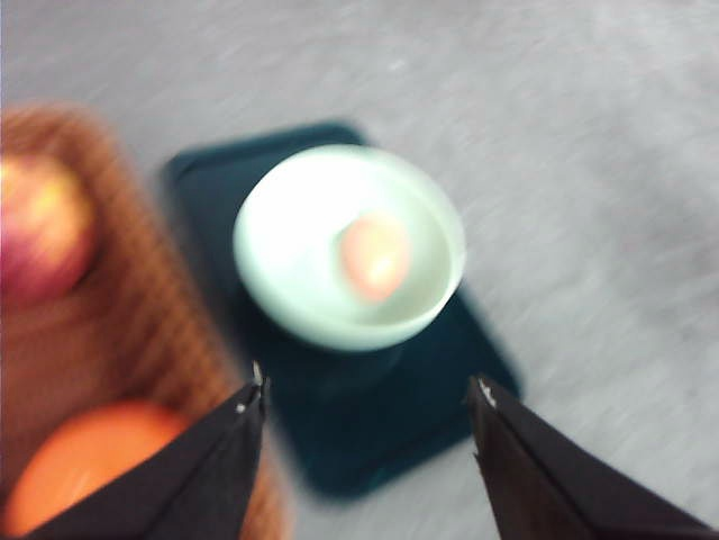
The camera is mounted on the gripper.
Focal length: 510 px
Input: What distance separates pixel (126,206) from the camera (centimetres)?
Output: 28.2 cm or so.
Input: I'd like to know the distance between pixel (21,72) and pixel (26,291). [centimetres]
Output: It's about 21.2 cm.
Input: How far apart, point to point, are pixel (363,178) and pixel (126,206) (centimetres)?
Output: Somewhere around 15.3 cm.
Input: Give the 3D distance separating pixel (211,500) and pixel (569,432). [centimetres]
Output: approx 32.0 cm
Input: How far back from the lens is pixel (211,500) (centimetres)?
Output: It's roughly 8.9 cm from the lens.
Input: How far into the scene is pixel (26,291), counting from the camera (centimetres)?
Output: The depth is 26.5 cm.
